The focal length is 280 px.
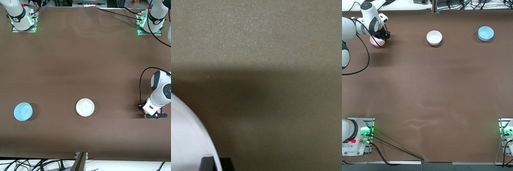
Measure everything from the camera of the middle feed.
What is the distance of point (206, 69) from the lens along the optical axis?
0.535ft

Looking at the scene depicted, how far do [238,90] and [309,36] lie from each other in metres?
0.053

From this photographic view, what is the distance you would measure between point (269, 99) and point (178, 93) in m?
0.054

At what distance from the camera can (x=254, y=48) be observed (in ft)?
0.539

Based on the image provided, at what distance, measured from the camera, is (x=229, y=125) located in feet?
0.551

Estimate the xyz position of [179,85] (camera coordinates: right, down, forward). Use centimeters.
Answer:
(-4.6, 0.0, 16.3)

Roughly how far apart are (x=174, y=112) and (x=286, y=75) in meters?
0.073

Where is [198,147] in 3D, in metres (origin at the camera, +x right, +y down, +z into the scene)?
(-0.037, 0.040, 0.177)

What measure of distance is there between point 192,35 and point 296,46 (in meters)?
0.062

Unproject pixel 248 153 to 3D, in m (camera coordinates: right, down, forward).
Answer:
(-0.005, 0.041, 0.170)

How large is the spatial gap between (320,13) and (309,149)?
0.083m

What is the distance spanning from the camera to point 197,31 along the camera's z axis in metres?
0.160

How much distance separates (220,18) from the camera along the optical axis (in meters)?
0.161

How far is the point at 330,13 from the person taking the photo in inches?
6.56

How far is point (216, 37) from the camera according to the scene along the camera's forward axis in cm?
16.2

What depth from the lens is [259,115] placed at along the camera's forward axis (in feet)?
0.554

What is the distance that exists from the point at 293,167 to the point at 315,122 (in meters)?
0.031

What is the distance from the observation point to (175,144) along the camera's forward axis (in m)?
0.177
